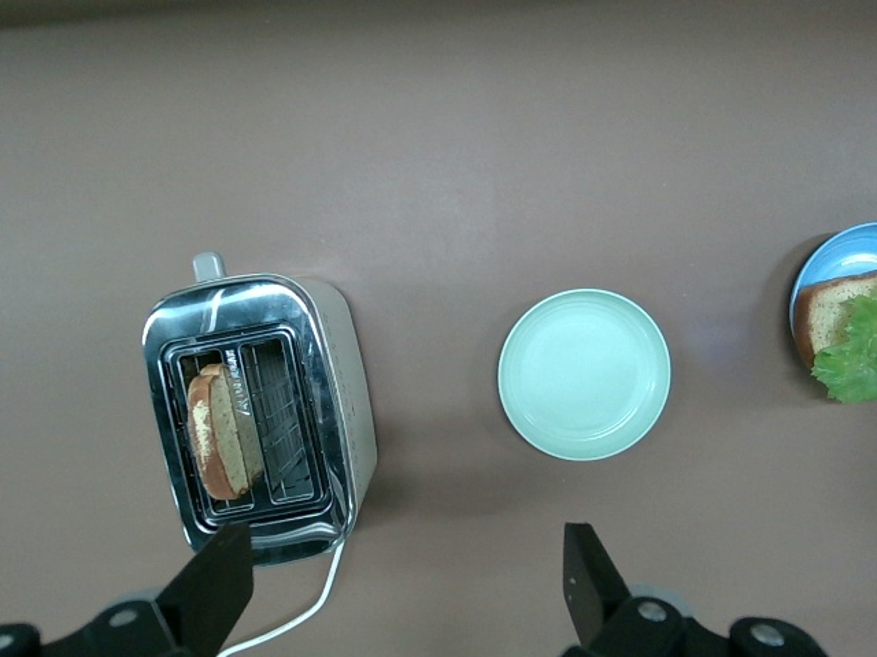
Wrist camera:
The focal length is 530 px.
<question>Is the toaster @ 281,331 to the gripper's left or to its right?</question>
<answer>Left, judging by the image.</answer>
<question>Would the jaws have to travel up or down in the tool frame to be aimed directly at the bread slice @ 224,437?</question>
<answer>Shift down.</answer>
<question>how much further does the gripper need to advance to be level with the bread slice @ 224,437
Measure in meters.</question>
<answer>Around 0.240 meters forward.</answer>
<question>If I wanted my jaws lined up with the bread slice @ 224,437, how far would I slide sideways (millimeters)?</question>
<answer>Maybe 159 millimeters to the left.</answer>
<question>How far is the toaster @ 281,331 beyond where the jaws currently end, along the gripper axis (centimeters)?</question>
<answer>Around 27.7 centimeters to go.</answer>
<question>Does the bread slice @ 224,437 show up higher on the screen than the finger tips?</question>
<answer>Yes.</answer>
